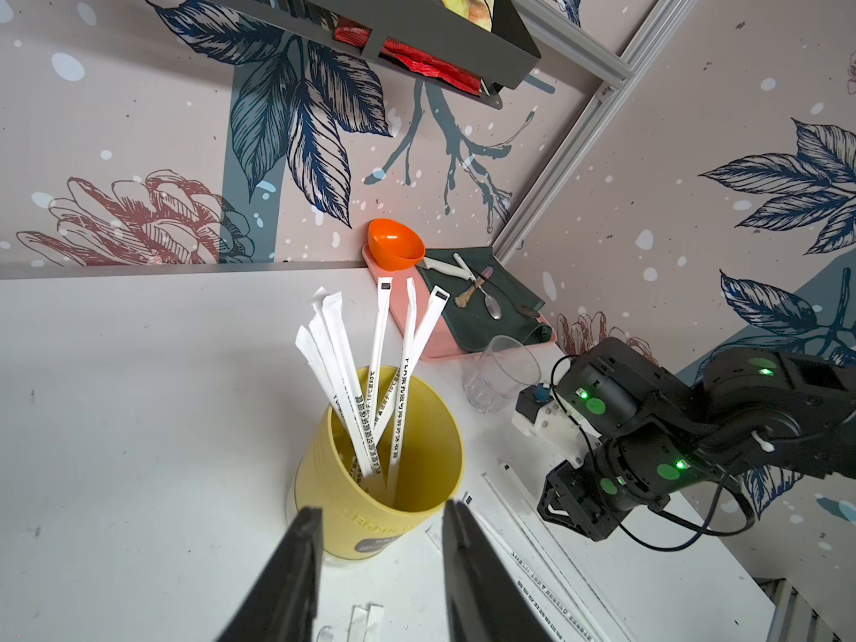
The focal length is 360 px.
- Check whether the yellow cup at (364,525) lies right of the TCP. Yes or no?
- no
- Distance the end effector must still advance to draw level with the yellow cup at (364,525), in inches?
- about 4.3 in
